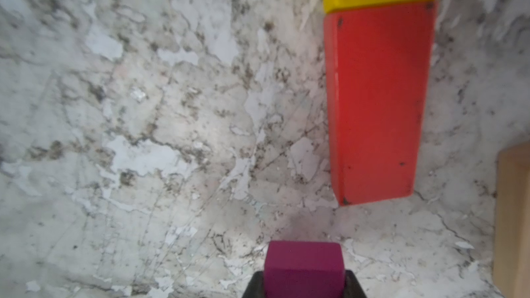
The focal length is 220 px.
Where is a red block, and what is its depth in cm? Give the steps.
Position in the image: (378, 40)
Edges: (379, 7), (388, 198)
Apparent span = √((388 − 379)² + (198 − 7)²) = 191 px
Actual span ≈ 5.9 cm
Depth = focal length × actual span / apparent span = 220 × 5.9 / 191 = 6.8 cm
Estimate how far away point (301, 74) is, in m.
0.08
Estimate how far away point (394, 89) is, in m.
0.07
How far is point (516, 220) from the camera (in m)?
0.10
